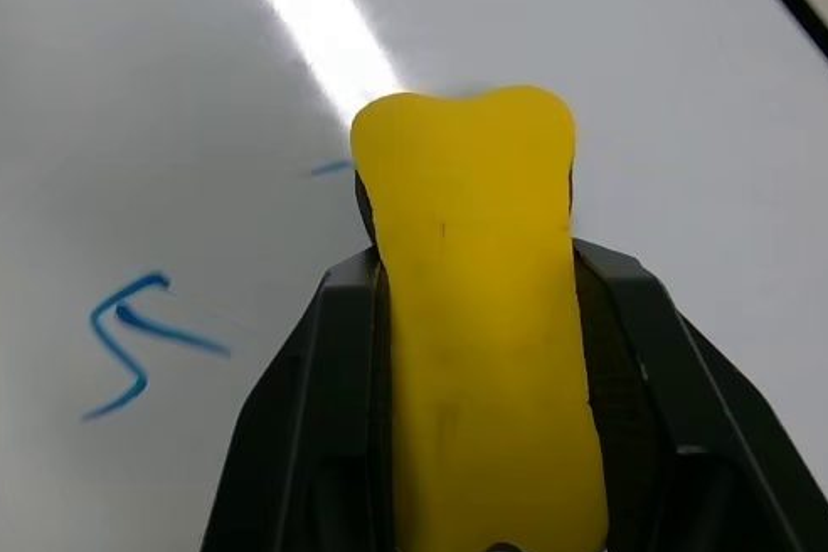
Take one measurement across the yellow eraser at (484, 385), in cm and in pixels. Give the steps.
True size ~ 5.9 cm
Endpoints: (459, 99), (498, 543)
Size in the image = sqrt((498 - 459)**2 + (543 - 99)**2) = 446 px
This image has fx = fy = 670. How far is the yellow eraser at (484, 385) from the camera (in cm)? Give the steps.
Distance from the camera = focal length * true size / size in the image = 670 * 5.9 / 446 = 8.9 cm
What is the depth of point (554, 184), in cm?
9.2
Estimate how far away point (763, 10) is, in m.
0.131
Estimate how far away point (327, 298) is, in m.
0.079
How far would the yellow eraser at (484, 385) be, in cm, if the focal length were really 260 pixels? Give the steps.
Distance from the camera = focal length * true size / size in the image = 260 * 5.9 / 446 = 3.4 cm
